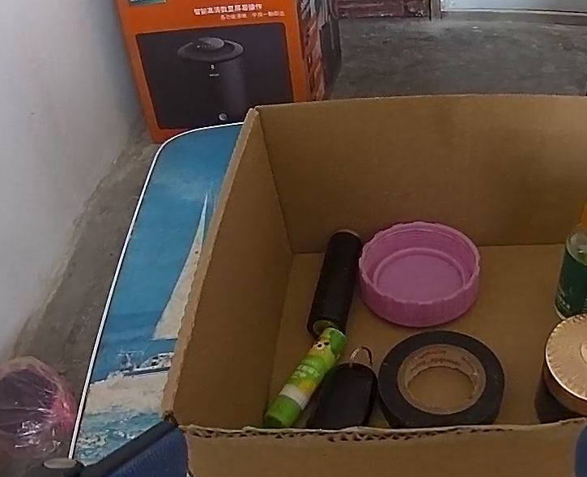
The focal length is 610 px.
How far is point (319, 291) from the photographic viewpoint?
1.152 ft

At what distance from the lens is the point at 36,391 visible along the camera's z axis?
86.3 cm

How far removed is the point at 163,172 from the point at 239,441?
370 mm

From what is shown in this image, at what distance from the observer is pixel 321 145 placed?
13.92 inches

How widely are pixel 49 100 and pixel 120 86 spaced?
1.073 ft

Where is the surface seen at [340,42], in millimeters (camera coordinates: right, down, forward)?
(122, -562, 1670)

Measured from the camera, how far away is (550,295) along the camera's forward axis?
347 mm

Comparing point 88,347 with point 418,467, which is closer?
point 418,467

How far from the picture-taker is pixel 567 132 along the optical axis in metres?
0.328

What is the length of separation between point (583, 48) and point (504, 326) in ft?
5.514

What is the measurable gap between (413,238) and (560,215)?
0.098m

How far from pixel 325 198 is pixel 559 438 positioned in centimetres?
23.4

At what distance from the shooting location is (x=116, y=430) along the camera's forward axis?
320mm

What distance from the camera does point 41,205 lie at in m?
1.137

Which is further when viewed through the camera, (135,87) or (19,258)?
(135,87)

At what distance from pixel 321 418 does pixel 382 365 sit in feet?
0.140

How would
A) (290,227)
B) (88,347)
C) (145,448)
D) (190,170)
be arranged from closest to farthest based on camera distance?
(145,448)
(290,227)
(190,170)
(88,347)

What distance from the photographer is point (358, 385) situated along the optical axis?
307 millimetres

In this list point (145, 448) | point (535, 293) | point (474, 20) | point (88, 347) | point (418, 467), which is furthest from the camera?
point (474, 20)

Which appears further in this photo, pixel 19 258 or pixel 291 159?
pixel 19 258

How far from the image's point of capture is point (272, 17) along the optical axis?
1.217 meters

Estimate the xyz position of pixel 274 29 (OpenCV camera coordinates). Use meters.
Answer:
(-0.050, -0.444, 1.237)

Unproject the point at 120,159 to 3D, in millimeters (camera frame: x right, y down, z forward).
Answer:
(-437, -200, 1472)
